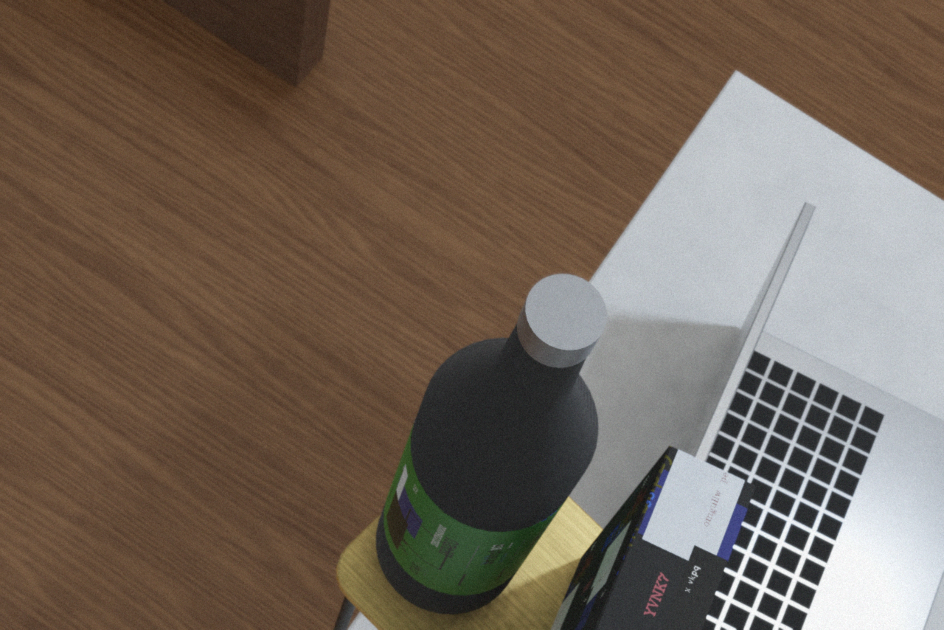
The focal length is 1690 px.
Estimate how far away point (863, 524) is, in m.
1.238
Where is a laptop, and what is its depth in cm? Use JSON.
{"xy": [821, 487], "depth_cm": 124.4}
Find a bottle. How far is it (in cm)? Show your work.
Pixel: (493, 453)
Endpoints: (425, 392), (571, 490)
Apparent span = √((571 - 425)² + (490 - 392)²) = 176 px
True span ≈ 7.3 cm
Depth = focal length · true span / apparent span = 1690 · 7.3 / 176 = 70.1 cm
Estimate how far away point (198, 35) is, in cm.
242.1
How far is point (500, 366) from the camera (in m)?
0.651
